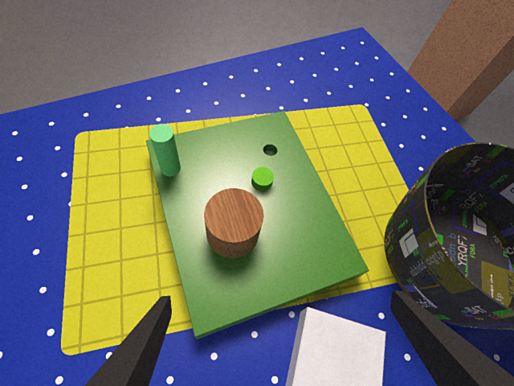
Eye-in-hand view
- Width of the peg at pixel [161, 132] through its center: 1.9 cm
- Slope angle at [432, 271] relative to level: 86 degrees
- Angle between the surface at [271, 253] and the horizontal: 0 degrees
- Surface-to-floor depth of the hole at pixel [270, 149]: 1.1 cm
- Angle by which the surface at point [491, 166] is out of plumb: 4 degrees
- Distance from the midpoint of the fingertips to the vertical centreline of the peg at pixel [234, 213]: 8.5 cm
